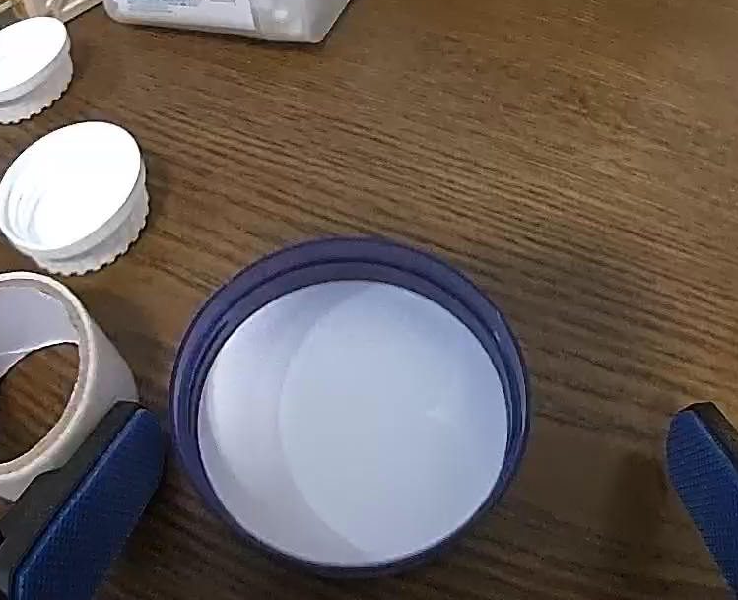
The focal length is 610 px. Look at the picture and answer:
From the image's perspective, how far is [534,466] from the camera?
4.62 inches

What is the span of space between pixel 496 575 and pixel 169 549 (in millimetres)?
63

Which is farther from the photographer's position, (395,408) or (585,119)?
(585,119)

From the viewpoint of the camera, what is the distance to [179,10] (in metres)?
0.17

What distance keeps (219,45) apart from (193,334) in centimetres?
11.3

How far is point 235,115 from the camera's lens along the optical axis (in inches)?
6.61

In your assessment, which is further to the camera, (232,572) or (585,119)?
(585,119)

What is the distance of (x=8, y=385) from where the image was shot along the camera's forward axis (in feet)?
0.41

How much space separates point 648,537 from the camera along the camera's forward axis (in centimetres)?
10.8

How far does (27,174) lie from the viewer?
136 mm

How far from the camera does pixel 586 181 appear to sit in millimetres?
156

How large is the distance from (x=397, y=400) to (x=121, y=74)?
0.461ft

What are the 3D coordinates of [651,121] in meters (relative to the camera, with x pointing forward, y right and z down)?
(0.168, 0.088, -0.054)

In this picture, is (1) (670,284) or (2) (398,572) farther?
(1) (670,284)

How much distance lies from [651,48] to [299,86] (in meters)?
0.13

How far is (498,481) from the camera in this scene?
0.11m

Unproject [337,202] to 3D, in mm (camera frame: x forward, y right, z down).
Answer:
(151, -8, -25)

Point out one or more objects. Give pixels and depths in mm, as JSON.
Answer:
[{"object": "white tape roll", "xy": [13, 378], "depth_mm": 125}, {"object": "dark blue lid", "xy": [353, 408], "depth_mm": 122}]
